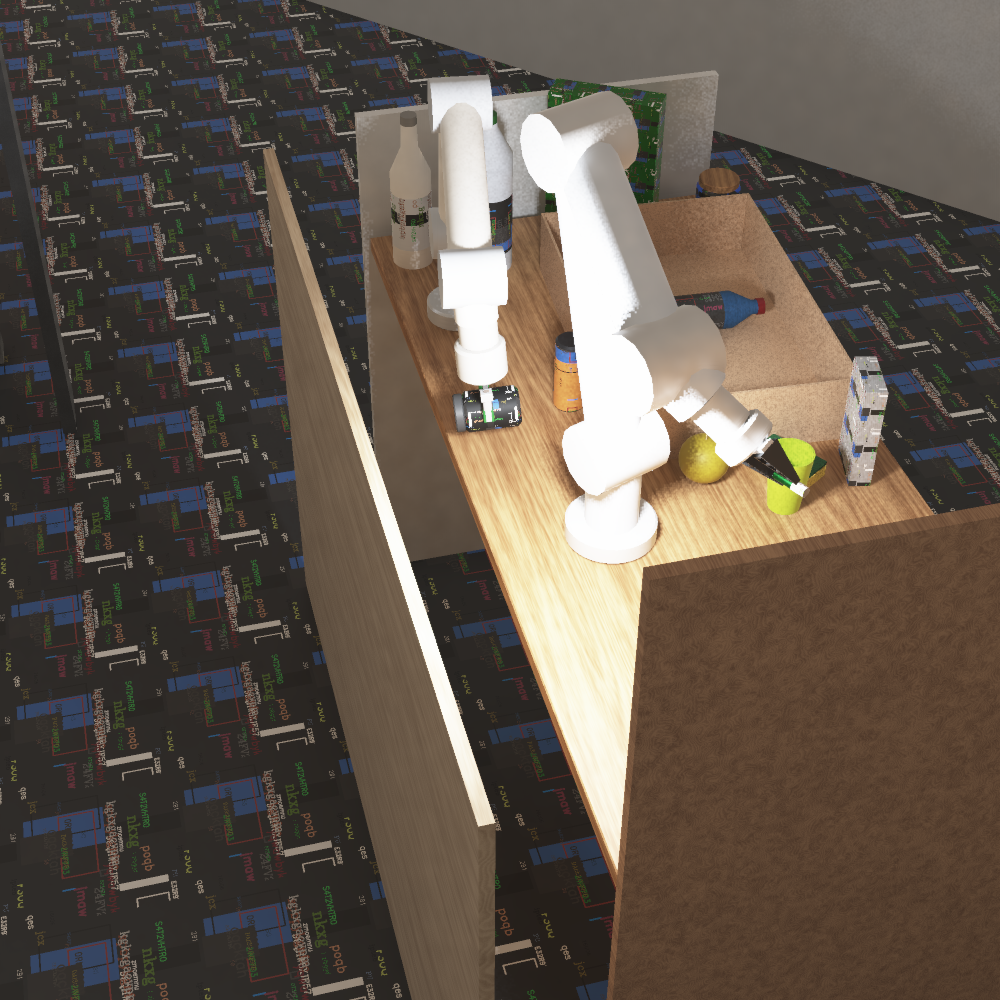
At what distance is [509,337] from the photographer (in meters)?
2.918

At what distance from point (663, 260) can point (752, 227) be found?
0.178 metres

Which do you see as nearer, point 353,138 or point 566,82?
point 566,82

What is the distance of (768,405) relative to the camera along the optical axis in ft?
8.607

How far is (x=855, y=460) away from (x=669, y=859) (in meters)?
0.862

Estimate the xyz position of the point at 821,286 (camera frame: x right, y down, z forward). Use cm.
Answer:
(91.9, -61.0, 466.4)

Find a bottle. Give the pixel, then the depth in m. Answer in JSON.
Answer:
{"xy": [410, 199], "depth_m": 2.989}

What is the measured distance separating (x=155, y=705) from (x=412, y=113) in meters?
1.358

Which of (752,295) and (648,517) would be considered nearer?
(648,517)

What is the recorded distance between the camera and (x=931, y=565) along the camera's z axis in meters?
1.742

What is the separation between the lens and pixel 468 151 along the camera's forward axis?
2.556 m

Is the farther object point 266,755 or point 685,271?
point 266,755

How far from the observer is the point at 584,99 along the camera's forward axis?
2.167 m

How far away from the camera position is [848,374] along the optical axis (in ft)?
8.764

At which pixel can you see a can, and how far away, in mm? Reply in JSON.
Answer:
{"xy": [566, 375], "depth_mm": 2698}

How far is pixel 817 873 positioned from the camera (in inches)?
81.38

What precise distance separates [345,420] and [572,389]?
0.456 meters

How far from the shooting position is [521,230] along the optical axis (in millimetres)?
3196

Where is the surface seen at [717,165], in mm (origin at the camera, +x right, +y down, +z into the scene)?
(692, -1065, 5195)
